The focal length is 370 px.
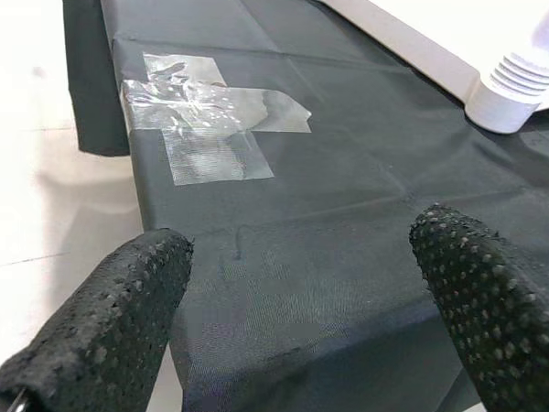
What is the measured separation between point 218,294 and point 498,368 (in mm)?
128

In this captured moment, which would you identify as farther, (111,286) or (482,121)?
(482,121)

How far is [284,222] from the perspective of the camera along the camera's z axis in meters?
0.218

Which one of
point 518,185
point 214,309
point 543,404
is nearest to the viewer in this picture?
point 543,404

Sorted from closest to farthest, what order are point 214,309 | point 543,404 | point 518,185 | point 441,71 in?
point 543,404 < point 214,309 < point 518,185 < point 441,71

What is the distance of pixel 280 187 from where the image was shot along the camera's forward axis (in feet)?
0.786

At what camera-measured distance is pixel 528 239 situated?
0.252m

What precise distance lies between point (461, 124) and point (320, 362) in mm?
303

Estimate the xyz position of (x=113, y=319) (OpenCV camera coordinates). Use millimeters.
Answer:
(-27, 19, 63)

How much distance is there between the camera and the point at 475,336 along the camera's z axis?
0.073m

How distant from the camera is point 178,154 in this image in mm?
239

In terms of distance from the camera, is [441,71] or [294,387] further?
[441,71]

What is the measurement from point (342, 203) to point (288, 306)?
8.8cm

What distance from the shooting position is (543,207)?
0.287m

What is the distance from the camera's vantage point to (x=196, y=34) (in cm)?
37.7

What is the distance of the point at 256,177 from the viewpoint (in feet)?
0.790

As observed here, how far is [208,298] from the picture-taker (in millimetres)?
173

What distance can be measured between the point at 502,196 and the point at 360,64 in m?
0.230

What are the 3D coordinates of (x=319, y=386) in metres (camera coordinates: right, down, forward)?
(0.022, 0.088, 0.180)

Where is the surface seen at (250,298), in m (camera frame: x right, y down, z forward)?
(-0.011, 0.044, 0.177)

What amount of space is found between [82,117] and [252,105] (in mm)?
706

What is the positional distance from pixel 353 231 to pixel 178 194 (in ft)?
0.345

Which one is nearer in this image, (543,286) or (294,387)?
(543,286)
